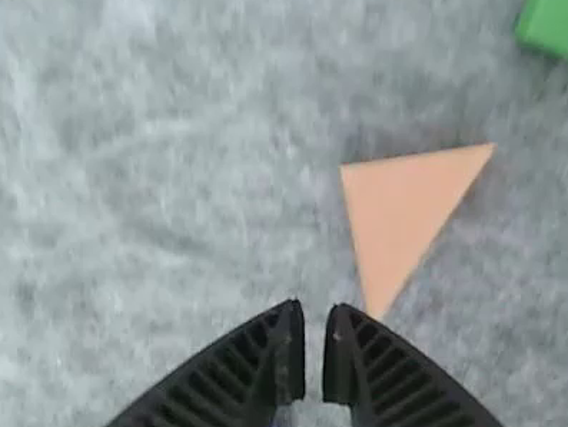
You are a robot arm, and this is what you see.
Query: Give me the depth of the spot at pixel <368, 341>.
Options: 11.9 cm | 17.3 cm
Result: 11.9 cm
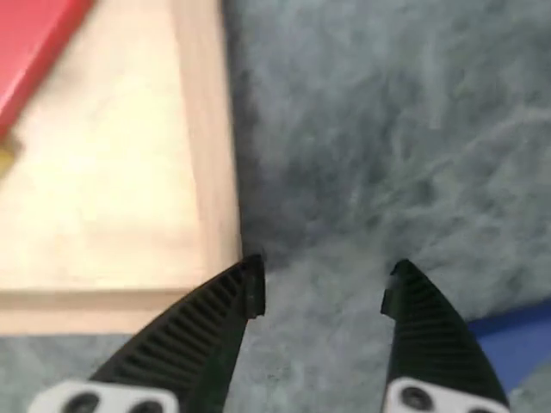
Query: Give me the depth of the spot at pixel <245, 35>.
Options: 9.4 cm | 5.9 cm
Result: 9.4 cm
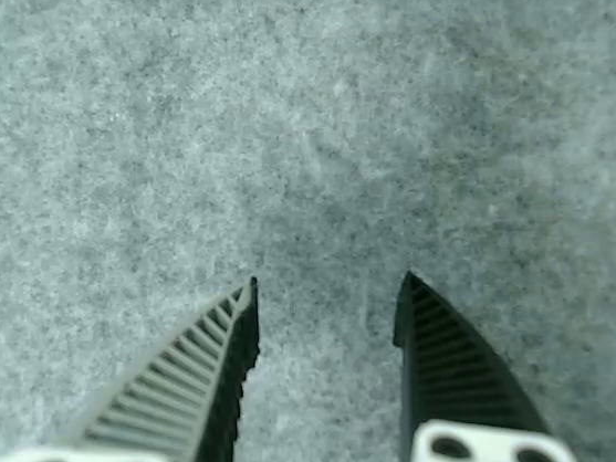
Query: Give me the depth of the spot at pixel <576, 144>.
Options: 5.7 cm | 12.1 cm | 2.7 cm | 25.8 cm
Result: 12.1 cm
